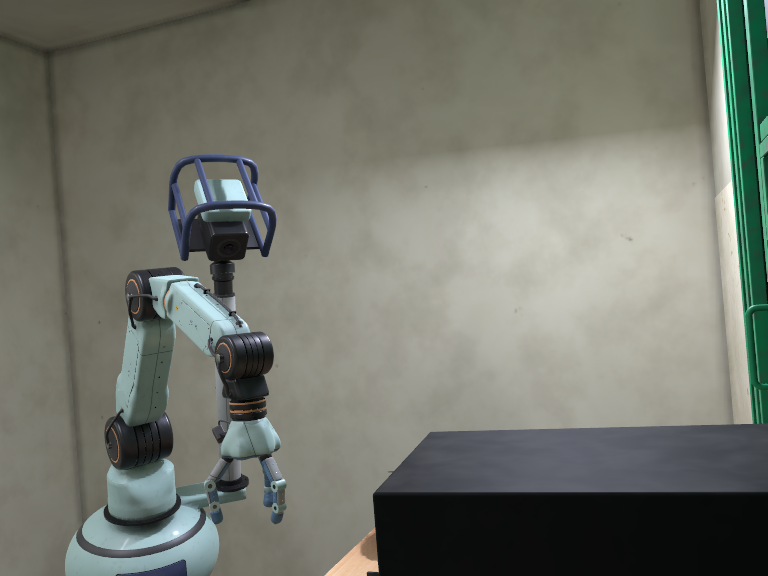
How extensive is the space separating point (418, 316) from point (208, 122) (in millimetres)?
1201

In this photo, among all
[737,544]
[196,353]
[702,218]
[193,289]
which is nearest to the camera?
[737,544]

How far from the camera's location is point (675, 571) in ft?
1.481

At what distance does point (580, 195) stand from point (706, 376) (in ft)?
2.333

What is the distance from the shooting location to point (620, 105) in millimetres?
2271

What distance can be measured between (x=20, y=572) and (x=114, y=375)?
2.811 feet

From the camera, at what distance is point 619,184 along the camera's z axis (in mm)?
2276

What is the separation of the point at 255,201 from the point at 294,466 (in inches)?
59.95

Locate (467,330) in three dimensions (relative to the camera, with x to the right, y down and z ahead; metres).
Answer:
(0.300, 0.153, 2.466)

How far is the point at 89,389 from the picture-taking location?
121.23 inches

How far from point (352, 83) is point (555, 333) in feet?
3.931

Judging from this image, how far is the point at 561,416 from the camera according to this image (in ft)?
7.726

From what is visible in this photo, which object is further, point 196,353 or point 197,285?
point 196,353

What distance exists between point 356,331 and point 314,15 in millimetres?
1233

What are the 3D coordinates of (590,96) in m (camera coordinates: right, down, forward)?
(0.694, -0.643, 2.304)

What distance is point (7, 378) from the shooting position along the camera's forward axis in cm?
280.3

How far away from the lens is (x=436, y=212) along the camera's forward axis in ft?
8.197

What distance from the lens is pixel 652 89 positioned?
7.334 feet

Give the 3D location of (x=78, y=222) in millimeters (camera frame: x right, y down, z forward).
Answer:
(-1374, -295, 3085)

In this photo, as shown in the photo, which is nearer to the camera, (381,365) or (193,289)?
(193,289)

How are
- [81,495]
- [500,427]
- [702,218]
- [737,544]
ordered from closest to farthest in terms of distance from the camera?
[737,544] < [702,218] < [500,427] < [81,495]

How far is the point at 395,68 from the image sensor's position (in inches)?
100.17

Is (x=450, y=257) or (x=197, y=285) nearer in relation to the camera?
(x=197, y=285)
